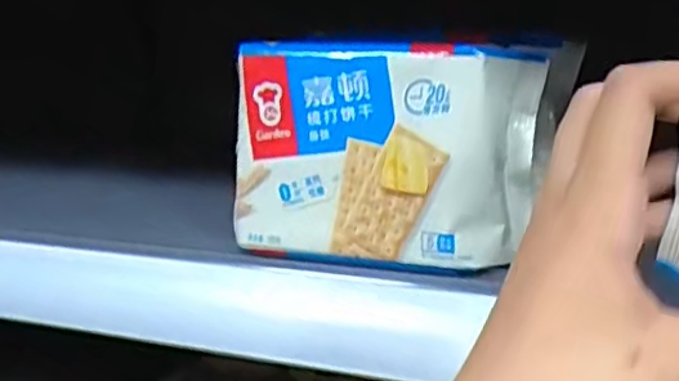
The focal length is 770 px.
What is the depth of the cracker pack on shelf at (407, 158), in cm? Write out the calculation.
Endpoints: (236, 156), (549, 156)
Actual span ≈ 14.7 cm
Apparent span = 549 - 236 = 313 px
Distance = focal length · actual span / apparent span = 770 · 14.7 / 313 = 36.2 cm
